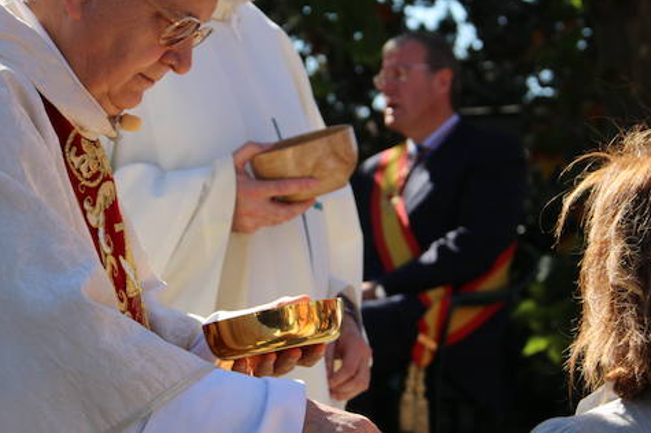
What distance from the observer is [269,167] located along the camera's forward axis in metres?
3.58

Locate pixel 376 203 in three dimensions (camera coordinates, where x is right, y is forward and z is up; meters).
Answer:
(0.22, 6.79, 0.06)

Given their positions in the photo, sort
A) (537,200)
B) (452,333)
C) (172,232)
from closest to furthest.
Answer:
(172,232) → (452,333) → (537,200)

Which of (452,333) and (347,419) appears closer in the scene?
(347,419)

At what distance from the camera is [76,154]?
250 cm

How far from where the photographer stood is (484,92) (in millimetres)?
9222

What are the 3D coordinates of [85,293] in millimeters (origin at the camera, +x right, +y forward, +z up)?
(-326, 2138, -105)

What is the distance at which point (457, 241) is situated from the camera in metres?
6.37

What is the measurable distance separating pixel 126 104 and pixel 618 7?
551 centimetres

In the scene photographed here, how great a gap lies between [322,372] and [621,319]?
1.70 m

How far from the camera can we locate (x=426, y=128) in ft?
21.8

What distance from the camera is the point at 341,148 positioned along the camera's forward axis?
3522mm

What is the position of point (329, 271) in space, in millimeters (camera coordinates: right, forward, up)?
(10, 3981, -140)

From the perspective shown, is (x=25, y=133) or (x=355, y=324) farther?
(x=355, y=324)

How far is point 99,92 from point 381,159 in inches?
177

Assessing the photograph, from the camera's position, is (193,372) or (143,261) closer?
(193,372)

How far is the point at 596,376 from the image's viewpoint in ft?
7.51

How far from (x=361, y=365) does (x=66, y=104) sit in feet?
4.66

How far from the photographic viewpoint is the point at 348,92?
906 centimetres

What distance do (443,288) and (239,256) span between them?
2.82 metres

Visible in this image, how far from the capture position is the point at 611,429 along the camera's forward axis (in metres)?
2.06

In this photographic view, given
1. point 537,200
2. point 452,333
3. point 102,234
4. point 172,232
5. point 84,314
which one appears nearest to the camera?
point 84,314

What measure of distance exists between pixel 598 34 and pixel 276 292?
4.48 m
